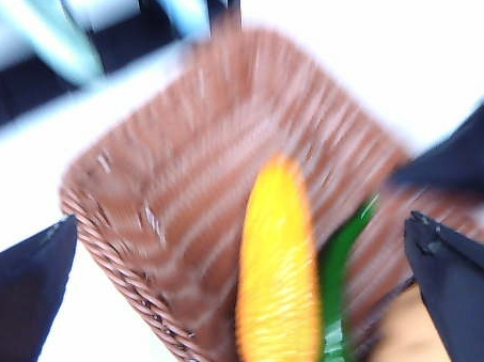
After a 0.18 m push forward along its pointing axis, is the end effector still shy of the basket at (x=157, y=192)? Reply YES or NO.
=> YES
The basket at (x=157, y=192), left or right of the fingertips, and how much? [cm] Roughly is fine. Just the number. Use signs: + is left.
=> +7
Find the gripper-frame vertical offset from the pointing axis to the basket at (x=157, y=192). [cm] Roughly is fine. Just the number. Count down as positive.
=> +12
